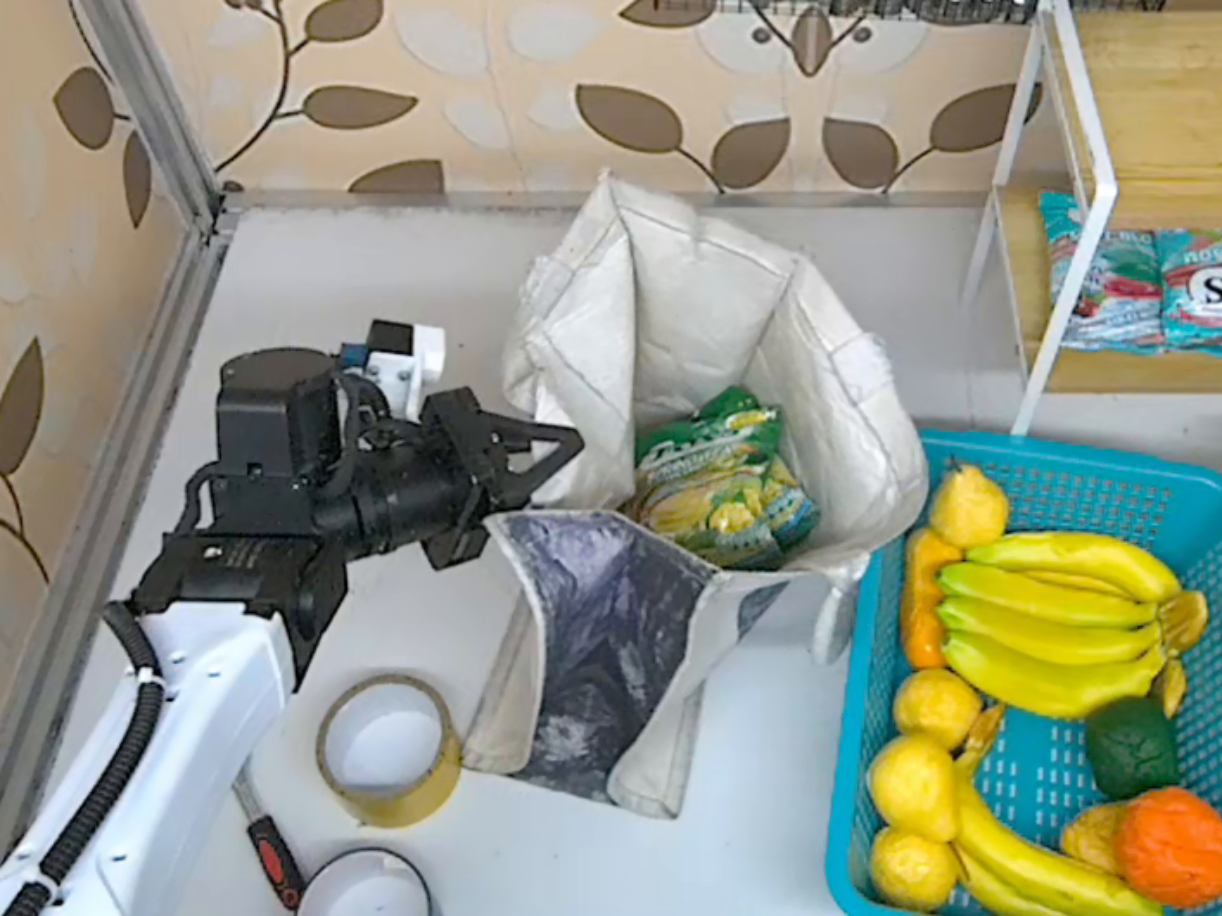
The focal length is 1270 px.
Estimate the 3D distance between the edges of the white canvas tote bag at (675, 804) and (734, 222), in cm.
40.2
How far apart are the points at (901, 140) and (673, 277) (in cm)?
42.1
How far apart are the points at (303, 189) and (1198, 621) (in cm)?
90.9
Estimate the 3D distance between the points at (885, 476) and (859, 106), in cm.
47.4
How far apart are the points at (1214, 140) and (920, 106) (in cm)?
40.7
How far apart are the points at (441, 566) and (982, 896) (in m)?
0.403
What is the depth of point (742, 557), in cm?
86.0
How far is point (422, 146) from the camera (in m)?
1.217
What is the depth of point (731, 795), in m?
0.875
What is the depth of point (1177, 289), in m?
0.894
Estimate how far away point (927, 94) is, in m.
1.170
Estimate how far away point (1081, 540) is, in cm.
93.5
